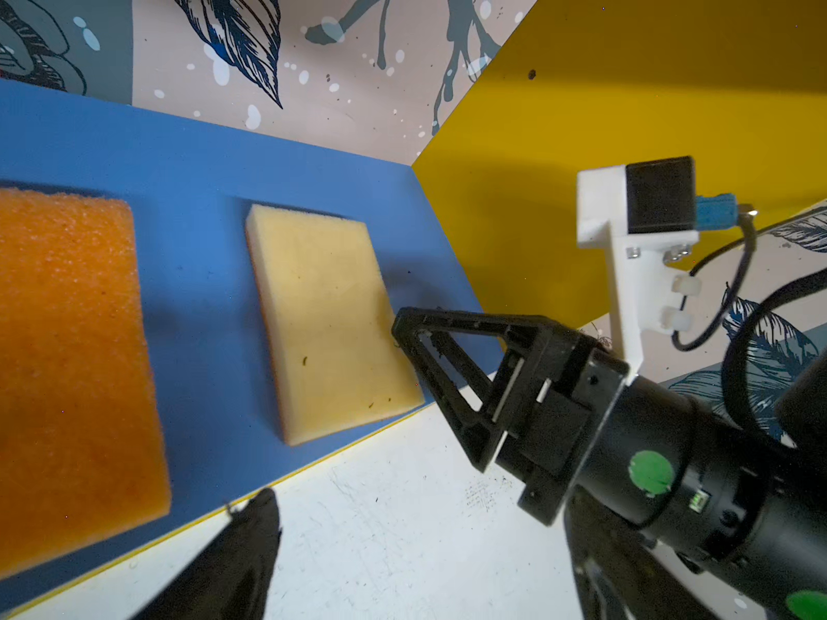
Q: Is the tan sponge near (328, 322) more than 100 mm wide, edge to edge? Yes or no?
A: No.
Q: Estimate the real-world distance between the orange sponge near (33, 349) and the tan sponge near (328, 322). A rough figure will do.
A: The distance is about 10 cm.
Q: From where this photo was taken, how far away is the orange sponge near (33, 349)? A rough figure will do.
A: About 11 cm from the camera.
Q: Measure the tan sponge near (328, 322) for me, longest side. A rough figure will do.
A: Looks like 12 cm.
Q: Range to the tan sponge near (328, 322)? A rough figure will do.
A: 18 cm, roughly.
